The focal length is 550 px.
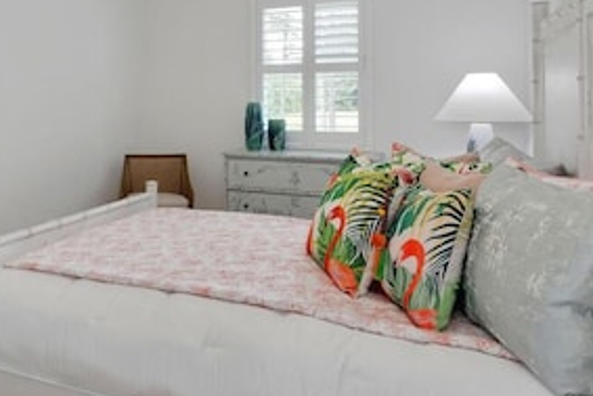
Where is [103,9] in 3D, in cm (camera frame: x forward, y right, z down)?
(393, -152, -148)

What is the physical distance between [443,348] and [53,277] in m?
1.22

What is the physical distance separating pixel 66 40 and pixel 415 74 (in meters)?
2.51

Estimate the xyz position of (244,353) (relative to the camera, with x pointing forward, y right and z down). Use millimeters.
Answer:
(1548, -156, 397)

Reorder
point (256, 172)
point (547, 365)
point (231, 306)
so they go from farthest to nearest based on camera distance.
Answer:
point (256, 172), point (231, 306), point (547, 365)

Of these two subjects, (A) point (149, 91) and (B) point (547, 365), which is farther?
(A) point (149, 91)

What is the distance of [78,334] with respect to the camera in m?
1.65

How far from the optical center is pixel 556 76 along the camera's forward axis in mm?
2497

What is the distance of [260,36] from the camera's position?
423 centimetres

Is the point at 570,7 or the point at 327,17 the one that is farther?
the point at 327,17

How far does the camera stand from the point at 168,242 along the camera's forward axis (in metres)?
2.30

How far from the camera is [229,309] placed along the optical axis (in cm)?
166

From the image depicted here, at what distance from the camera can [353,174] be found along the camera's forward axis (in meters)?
2.15

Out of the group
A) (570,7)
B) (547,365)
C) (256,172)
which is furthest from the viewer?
(256,172)

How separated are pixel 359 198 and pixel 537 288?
69 cm

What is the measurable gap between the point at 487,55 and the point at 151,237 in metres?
2.68

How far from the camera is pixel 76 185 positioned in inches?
152

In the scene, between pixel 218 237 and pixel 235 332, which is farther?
pixel 218 237

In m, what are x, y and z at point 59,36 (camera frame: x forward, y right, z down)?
(3.49, -1.67, -1.13)

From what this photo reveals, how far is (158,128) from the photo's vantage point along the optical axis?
4570 millimetres

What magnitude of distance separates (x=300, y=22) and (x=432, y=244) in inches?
115

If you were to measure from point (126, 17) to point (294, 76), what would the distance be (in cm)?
149

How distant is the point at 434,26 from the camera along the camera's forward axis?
3880mm
